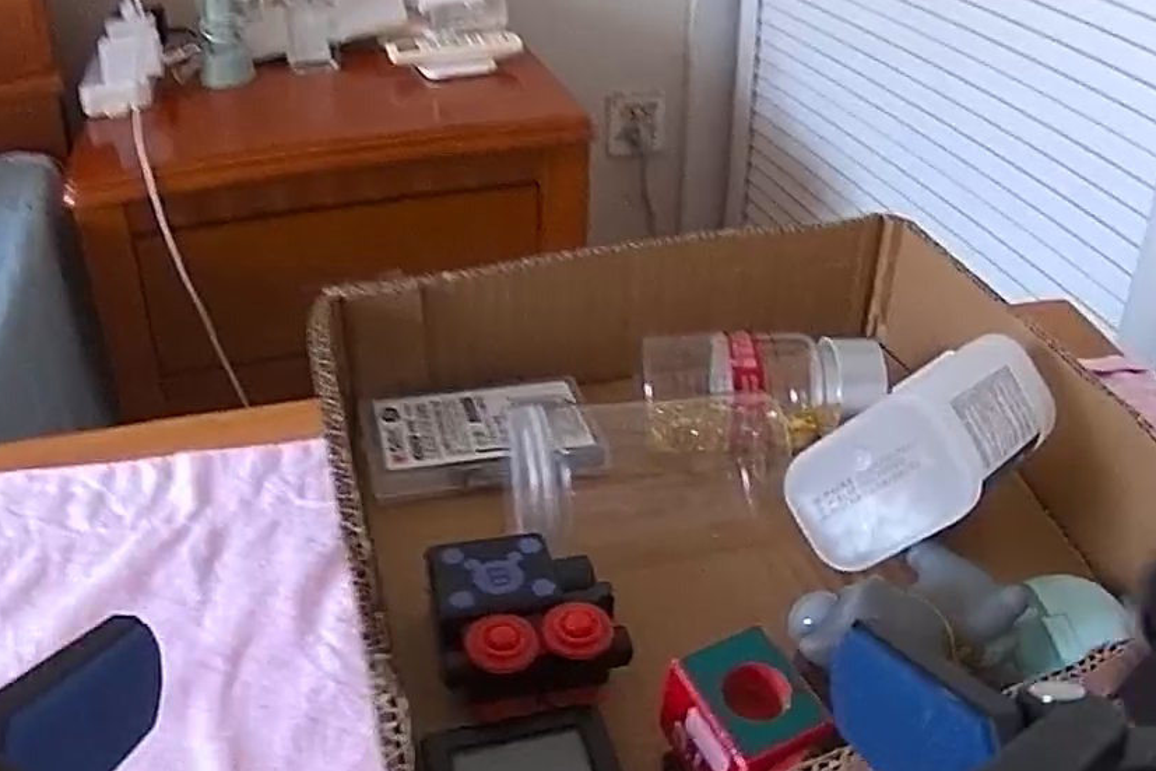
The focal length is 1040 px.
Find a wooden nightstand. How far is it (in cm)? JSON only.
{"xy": [329, 170], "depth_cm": 88.7}
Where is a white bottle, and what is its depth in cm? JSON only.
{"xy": [923, 470], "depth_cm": 28.3}
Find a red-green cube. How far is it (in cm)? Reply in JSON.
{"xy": [741, 701], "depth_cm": 24.4}
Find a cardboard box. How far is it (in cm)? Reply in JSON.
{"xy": [622, 281], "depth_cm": 41.7}
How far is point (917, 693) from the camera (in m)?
0.112
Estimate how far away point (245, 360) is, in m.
0.976
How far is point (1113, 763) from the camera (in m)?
0.079
